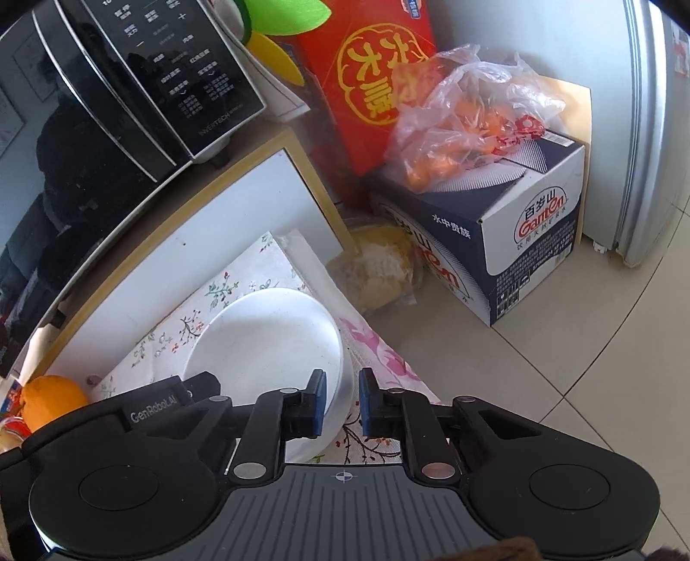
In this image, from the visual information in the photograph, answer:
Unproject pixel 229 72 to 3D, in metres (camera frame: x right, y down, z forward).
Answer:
(-0.095, -0.186, 0.204)

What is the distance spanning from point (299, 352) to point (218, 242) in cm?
21.6

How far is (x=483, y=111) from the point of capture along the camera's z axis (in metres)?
0.335

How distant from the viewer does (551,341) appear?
17.82 inches

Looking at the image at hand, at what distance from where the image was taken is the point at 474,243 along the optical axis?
0.378 m

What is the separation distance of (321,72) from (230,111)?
208 millimetres

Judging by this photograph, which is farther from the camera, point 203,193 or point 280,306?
point 203,193

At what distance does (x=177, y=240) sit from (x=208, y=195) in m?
0.060

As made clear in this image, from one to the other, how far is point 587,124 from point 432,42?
0.273m

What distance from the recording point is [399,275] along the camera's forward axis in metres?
0.560

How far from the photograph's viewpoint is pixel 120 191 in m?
0.222

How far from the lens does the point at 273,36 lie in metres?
0.247

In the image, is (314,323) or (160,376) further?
(160,376)

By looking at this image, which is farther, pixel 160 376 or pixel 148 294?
pixel 148 294

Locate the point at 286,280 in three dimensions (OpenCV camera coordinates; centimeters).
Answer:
(-5.1, -1.6, 27.5)

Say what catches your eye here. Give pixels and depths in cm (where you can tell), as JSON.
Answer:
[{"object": "red box", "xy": [371, 74], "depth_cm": 38.5}, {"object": "fridge", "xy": [647, 130]}, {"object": "navy carton", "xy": [509, 242], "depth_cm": 38.8}]

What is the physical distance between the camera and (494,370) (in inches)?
18.57

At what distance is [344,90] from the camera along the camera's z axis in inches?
15.33
